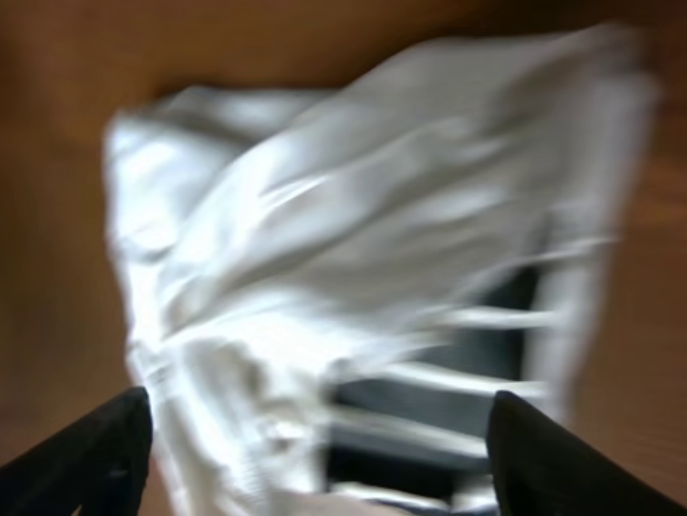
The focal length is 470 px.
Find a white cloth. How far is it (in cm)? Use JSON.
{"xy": [322, 212], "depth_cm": 19.4}
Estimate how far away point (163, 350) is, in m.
0.237
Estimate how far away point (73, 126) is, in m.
0.265
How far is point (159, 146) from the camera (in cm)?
22.1
